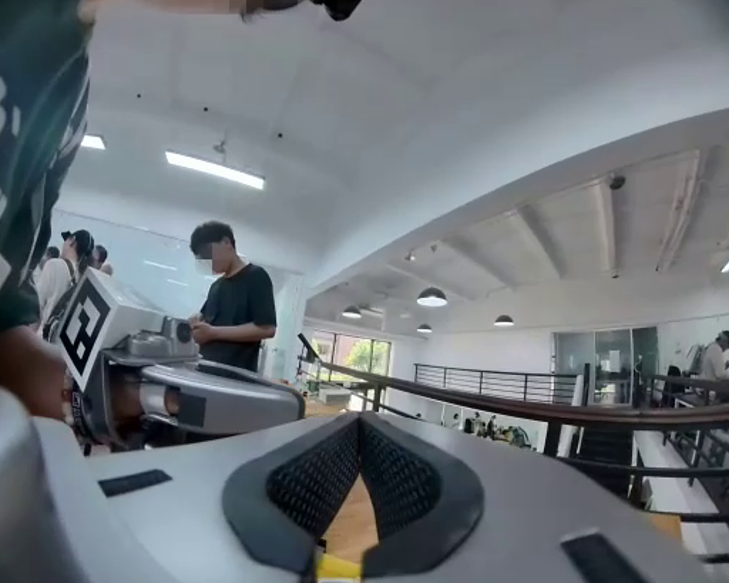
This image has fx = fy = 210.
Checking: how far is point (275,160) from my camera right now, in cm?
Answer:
280.2 centimetres
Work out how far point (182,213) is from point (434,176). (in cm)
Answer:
347.5 centimetres
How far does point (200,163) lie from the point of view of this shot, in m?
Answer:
1.874 metres
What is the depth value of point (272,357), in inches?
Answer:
147.2 inches
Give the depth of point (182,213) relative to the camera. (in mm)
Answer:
2598 millimetres
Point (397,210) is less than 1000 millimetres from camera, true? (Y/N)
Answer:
N
